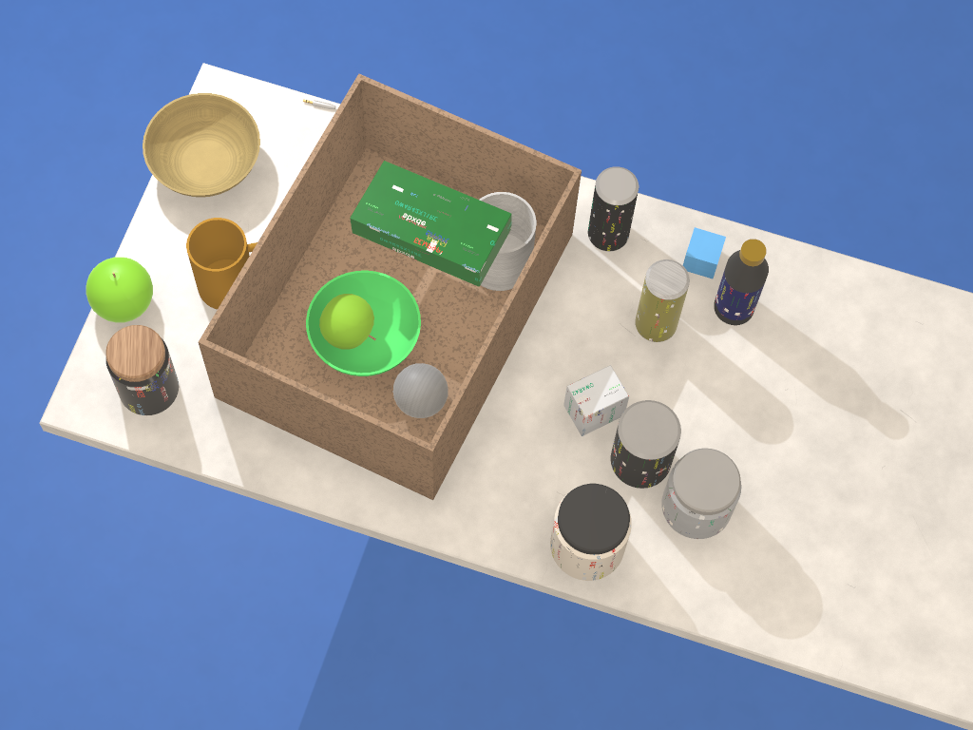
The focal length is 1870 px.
Operator: Judge whether point column 616, row 178 lies more than 1.1 meters away from the camera.
Robot: yes
Operator: Does the bowl at column 386, row 329 sit beyond the 4 meters mark from the camera?
Robot: no
Operator: is the ball at column 420, row 391 closer than 3 meters to the camera
Robot: yes
Operator: At what distance from the camera does the box at column 596, row 400 appear, in m? No need to be exact. Number only.
Robot: 2.2
Operator: depth of the jar at column 142, row 370
In m, please. No need to be exact. Number only.
Robot: 2.2
Operator: How much extra distance from the camera does point column 144, row 36 have compared with point column 324, row 262, in m? No need to be exact. Number only.
Robot: 1.0
Operator: which one closer to camera, point column 8, row 397 or point column 454, row 333?
Robot: point column 454, row 333
